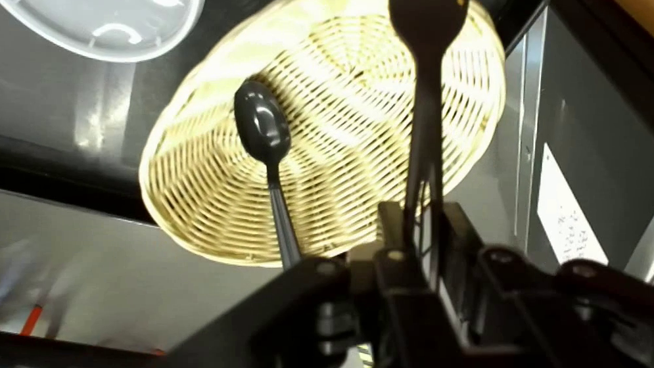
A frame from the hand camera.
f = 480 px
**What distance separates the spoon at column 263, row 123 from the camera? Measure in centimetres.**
It's roughly 30.8 cm from the lens.

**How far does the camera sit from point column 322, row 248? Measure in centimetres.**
34.9 cm or so.

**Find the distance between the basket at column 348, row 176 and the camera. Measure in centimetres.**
About 34.3 cm.

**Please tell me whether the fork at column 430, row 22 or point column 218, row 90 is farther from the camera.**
Point column 218, row 90, I'd say.

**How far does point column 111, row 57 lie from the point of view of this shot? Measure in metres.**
It's about 0.283 m away.

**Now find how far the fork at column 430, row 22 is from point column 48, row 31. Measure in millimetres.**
Close to 229 mm.

